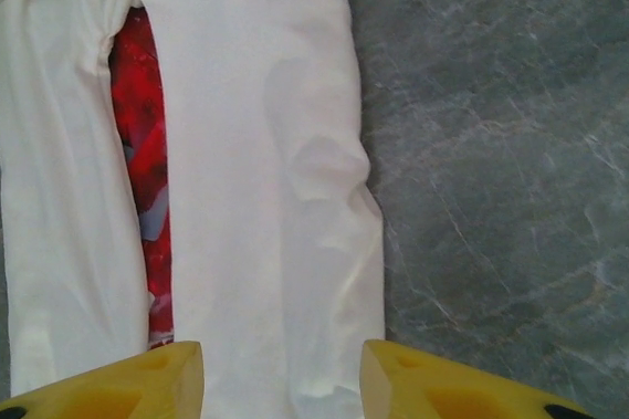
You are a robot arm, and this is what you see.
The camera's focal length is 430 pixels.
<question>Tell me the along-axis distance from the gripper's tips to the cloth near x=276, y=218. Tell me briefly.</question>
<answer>Approx. 3.7 inches.</answer>
